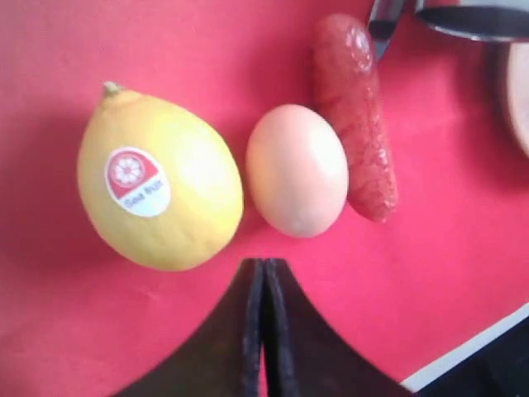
I need the width of the lemon. Tell me briefly.

It's about 57 mm across.

Which is the more faraway one, the lemon or the egg? Tell me briefly.

The egg is further away.

